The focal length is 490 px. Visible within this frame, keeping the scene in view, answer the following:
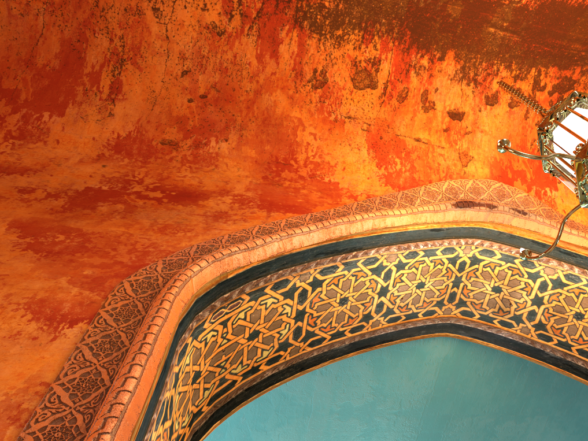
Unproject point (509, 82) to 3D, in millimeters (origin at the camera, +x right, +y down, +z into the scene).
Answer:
(1742, -1162, 3899)

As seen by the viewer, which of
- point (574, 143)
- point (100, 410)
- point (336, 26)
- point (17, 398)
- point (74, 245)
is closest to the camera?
point (100, 410)

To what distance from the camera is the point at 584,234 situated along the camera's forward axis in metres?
3.31

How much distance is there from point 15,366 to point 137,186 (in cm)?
157

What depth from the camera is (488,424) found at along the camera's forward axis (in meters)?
4.63

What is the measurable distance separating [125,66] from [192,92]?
1.53 feet

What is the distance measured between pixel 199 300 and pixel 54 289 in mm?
575

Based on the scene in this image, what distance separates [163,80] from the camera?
391 cm

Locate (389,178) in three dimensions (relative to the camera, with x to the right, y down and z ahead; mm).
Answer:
(710, -322, 3690)

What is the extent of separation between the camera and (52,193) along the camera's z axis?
316 cm

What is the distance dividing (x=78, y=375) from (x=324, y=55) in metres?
2.86

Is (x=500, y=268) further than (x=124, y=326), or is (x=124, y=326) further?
(x=500, y=268)

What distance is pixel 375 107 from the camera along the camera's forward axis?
3928mm

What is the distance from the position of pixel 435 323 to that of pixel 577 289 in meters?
1.18

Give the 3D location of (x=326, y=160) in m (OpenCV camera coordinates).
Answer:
(0.24, -0.44, 3.72)

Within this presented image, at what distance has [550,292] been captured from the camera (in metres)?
3.54

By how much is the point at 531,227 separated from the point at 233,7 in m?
2.72

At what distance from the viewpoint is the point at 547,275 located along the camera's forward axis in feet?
11.5

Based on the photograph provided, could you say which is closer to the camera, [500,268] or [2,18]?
[500,268]

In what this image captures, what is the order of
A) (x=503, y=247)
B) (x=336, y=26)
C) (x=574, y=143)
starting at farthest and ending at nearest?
1. (x=336, y=26)
2. (x=503, y=247)
3. (x=574, y=143)

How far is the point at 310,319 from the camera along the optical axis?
131 inches

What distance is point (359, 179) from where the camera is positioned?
366 cm

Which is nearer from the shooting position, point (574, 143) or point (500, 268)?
point (574, 143)
